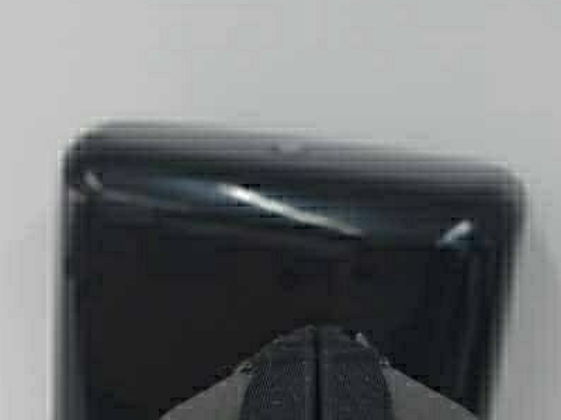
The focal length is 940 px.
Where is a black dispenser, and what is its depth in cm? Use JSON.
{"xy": [287, 298], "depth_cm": 58.2}
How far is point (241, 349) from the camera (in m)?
0.593
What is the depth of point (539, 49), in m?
0.658
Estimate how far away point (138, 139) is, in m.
0.628
